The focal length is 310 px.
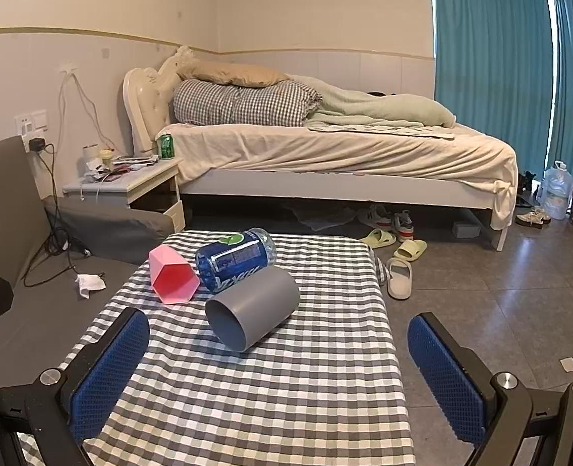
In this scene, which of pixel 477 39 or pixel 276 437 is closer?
pixel 276 437

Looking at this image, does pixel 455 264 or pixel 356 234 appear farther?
pixel 356 234

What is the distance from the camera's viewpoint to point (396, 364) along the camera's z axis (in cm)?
32.2

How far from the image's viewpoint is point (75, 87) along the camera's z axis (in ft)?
3.544

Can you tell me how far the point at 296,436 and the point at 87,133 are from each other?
1537 millimetres

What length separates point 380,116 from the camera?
1.846 metres

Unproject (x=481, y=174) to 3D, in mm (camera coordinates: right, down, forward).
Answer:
(1007, -288, 1356)

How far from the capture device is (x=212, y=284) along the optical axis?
0.438 m

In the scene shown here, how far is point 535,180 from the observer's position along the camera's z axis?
2563 mm

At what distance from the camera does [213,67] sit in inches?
69.98

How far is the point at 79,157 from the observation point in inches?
47.45

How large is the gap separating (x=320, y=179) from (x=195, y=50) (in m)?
1.727

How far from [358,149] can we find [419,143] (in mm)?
308

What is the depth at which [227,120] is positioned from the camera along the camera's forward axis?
5.433 feet

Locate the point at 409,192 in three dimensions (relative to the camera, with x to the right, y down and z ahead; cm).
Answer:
(62.0, -20.1, 146.9)

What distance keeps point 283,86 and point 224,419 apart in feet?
5.749

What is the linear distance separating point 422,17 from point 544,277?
255.9cm

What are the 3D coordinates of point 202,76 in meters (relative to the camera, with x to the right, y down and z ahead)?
(-0.547, -1.010, 1.788)

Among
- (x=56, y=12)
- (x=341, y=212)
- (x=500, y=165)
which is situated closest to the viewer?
(x=56, y=12)

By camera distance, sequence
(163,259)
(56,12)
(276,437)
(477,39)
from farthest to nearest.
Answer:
1. (477,39)
2. (56,12)
3. (163,259)
4. (276,437)

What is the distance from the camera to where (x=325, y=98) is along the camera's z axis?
188.9 centimetres

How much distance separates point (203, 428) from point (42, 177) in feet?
4.115
